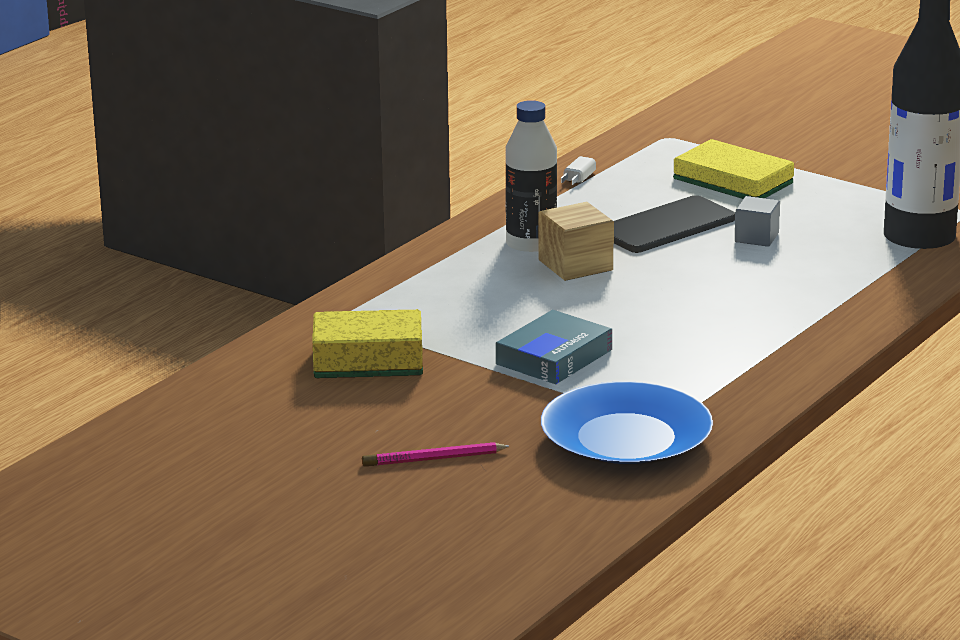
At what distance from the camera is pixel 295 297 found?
410.5cm

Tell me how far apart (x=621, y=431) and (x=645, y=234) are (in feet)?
1.427

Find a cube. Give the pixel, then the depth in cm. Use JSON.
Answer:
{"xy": [757, 221], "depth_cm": 271.2}

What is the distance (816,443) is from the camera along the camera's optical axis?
368.0 centimetres

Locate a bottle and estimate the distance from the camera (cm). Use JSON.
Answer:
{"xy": [529, 176], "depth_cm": 267.9}

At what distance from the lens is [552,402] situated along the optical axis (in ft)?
7.756

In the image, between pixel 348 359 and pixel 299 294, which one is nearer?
pixel 348 359

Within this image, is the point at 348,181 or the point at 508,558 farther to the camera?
the point at 348,181

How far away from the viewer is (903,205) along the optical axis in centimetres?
269.9

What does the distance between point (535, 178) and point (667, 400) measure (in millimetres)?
392

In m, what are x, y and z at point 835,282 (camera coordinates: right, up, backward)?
(0.362, 0.038, -2.638)

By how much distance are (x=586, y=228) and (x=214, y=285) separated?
1.646 m

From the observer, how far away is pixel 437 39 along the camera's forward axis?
393.2cm

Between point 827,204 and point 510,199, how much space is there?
366 millimetres

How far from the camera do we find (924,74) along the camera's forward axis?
8.635 ft

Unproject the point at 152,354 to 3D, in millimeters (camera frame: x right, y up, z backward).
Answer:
(-502, -53, -3964)

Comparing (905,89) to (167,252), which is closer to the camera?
(905,89)

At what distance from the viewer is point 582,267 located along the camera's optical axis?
2.651 m

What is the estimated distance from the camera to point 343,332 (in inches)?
96.73
